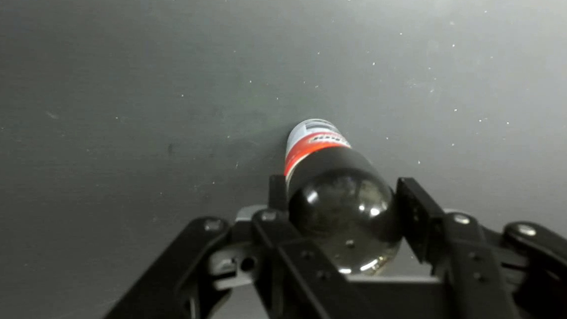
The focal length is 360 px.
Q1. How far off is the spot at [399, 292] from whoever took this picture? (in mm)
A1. about 92 mm

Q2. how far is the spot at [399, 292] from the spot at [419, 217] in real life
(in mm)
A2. about 54 mm

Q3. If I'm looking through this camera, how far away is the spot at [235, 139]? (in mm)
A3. about 346 mm

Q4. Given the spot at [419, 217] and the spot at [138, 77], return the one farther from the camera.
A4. the spot at [138, 77]

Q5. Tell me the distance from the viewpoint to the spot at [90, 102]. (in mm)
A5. about 341 mm

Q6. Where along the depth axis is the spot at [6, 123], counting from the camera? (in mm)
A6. about 348 mm

